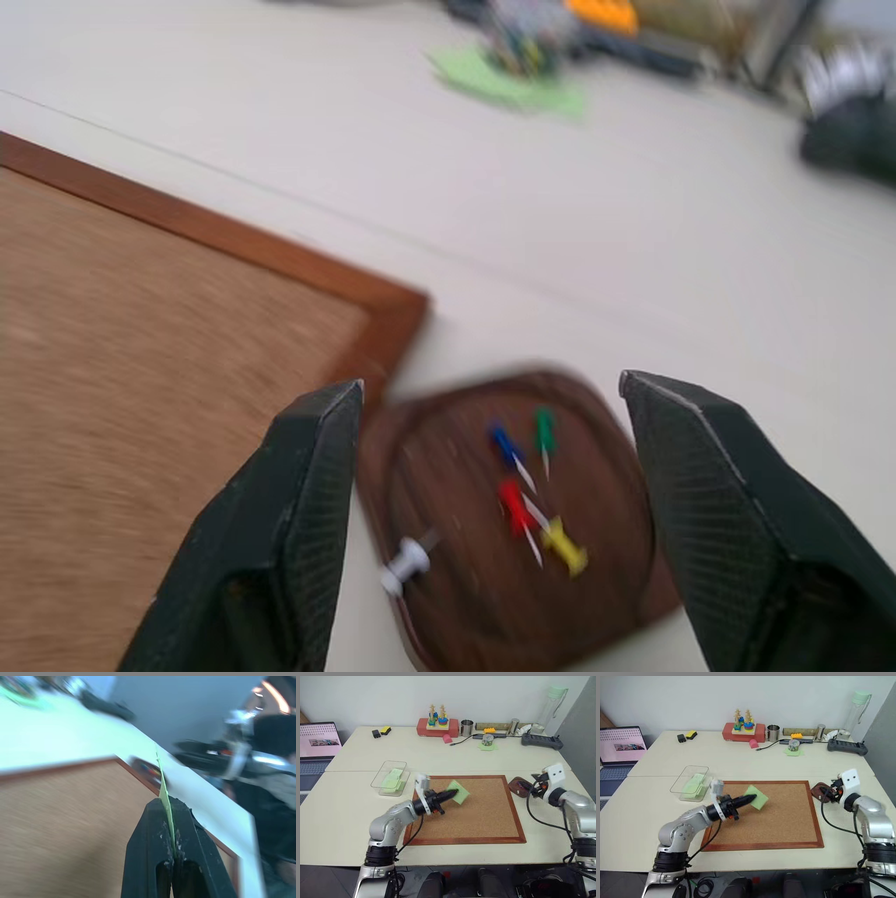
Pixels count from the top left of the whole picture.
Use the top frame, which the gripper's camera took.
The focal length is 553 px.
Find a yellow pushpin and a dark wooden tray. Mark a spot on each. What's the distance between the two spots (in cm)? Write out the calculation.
Yellow pushpin: pixel (563, 545), depth: about 16.0 cm
Dark wooden tray: pixel (448, 586), depth: about 15.0 cm
Gap in the image plane: about 3.5 cm
Depth gap = 16.0 - 15.0 = 1.0 cm
Distance = sqrt(gap in the image plane^2 + depth gap^2) = sqrt(3.5^2 + 1.0^2) = 3.6 cm
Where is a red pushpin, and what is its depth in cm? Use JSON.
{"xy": [516, 507], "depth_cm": 16.6}
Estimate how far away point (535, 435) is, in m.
0.186
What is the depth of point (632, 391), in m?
0.103
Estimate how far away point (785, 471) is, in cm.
6.5
